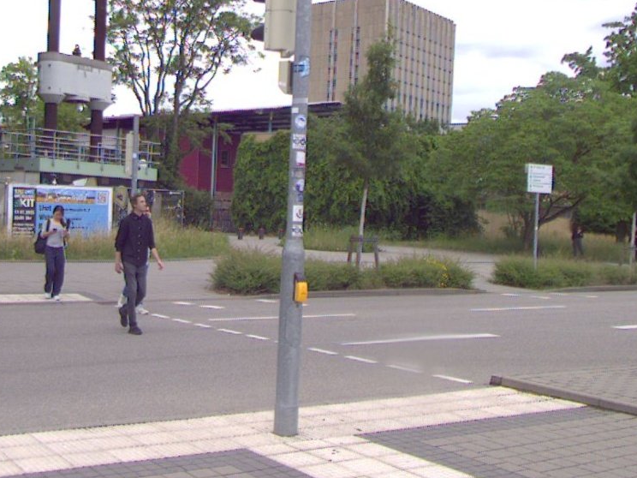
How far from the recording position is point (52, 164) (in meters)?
25.3

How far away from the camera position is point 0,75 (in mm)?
53217

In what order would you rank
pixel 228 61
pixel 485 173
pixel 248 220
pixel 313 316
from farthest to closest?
pixel 228 61 > pixel 248 220 > pixel 485 173 > pixel 313 316

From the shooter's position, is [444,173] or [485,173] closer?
[485,173]

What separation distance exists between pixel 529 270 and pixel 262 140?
2593cm

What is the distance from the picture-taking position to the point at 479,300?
18648 millimetres

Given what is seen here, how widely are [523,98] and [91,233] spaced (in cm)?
2221

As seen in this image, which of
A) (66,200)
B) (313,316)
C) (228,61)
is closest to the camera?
(313,316)

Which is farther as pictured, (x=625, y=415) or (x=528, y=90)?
(x=528, y=90)

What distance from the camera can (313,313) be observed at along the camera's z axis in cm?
1428

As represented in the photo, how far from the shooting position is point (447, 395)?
7.76 metres

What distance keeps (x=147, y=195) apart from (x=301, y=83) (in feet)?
77.8

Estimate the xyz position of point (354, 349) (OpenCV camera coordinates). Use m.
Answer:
(0.41, 1.30, 10.52)

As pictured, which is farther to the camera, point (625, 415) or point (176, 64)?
point (176, 64)

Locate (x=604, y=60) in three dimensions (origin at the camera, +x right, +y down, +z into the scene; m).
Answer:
(17.50, -10.67, 55.32)

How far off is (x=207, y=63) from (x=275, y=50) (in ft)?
166

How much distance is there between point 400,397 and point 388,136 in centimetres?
1296

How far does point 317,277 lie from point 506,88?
86.7 feet

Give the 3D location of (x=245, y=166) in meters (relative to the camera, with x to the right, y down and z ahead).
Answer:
(-4.25, -3.99, 48.03)

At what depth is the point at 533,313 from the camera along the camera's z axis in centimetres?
1594

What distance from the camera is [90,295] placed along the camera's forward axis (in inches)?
616

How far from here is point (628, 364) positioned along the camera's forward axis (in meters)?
9.54

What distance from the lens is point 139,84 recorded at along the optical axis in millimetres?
53915
